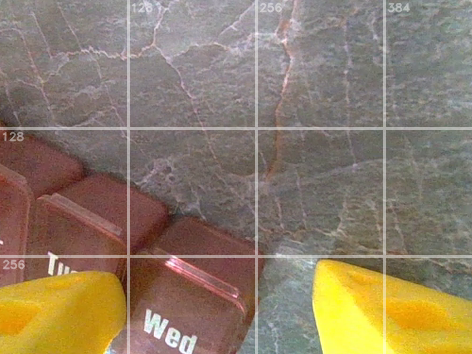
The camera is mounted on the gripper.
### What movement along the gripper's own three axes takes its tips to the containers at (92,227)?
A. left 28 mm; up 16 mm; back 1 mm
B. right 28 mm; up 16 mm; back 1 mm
A

